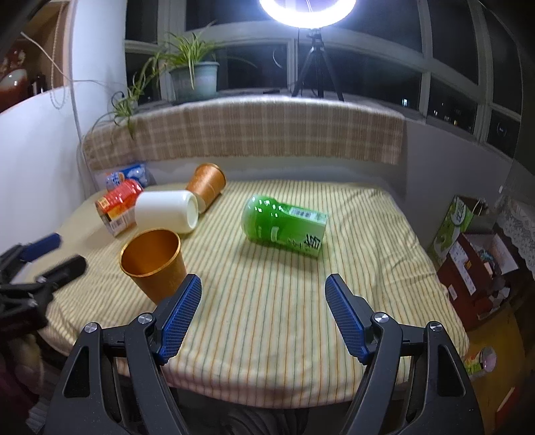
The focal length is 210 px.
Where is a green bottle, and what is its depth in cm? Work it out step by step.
Position in the image: (284, 226)
Endpoints: (242, 214), (324, 235)
Apparent size = sqrt((324 - 242)^2 + (235 - 214)^2) = 85 px
Real size: about 11.5 cm
Depth = focal length * real size / apparent size = 210 * 11.5 / 85 = 28.4 cm
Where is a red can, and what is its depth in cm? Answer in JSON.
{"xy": [117, 204], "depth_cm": 30.4}
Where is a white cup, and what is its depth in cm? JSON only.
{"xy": [167, 211], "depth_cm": 29.4}
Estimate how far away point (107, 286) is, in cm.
23.5
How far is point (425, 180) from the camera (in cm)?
45.2
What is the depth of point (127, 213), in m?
0.322
